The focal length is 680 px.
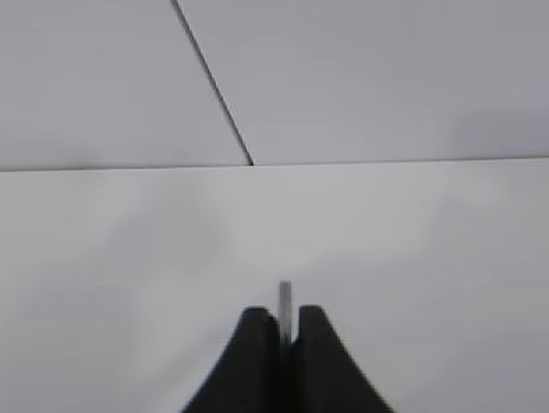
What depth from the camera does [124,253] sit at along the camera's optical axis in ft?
1.421

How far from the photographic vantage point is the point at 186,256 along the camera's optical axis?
414 millimetres

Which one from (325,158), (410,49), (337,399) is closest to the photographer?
(337,399)

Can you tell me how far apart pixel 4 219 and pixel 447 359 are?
335 mm

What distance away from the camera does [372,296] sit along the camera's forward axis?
35.0 cm

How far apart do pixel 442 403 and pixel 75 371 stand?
203 millimetres

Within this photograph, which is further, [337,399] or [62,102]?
[62,102]

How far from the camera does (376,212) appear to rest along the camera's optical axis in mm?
385

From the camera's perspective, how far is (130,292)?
410 mm

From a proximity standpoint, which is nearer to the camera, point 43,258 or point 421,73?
point 421,73

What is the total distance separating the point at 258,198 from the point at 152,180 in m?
0.087

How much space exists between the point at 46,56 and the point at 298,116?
15.4cm

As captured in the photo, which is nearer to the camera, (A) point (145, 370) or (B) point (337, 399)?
(B) point (337, 399)

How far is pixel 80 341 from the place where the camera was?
15.69 inches

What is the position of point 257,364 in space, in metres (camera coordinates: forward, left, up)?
(0.097, 0.002, -0.022)

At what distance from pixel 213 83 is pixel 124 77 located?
0.056m

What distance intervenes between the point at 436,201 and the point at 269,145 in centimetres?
10.9

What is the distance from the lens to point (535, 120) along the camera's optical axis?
349 mm

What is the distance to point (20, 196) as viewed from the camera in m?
0.508

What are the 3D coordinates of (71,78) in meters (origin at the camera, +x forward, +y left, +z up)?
(0.420, 0.123, 0.077)

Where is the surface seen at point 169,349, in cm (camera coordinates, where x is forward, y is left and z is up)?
(37.3, 5.7, -7.8)

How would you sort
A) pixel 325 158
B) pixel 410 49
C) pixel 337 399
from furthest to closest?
pixel 325 158
pixel 410 49
pixel 337 399

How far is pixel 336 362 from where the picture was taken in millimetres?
97
